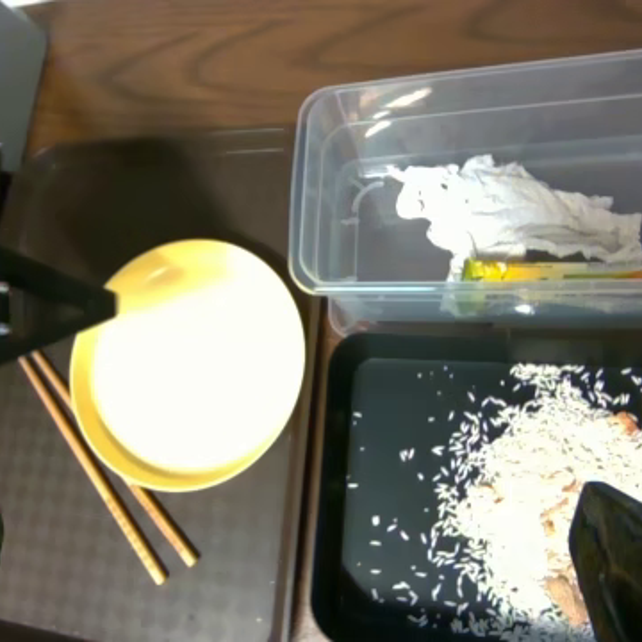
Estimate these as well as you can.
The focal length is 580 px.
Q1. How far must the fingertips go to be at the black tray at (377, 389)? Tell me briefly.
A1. approx 30.8 centimeters

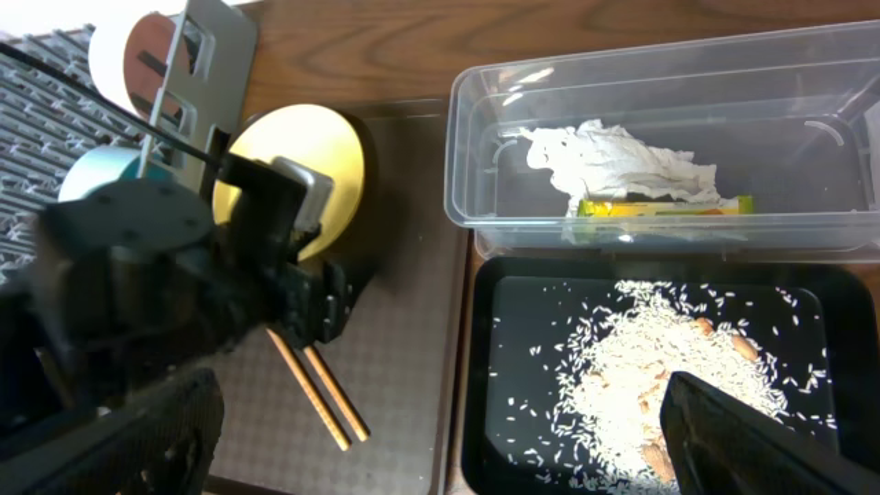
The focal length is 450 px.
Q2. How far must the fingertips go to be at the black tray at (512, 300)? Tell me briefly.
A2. approx 30.8 centimeters

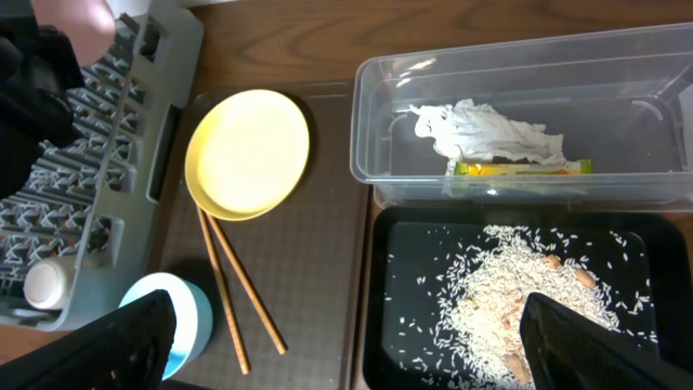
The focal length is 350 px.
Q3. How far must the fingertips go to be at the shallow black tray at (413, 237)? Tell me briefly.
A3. approx 30.9 centimeters

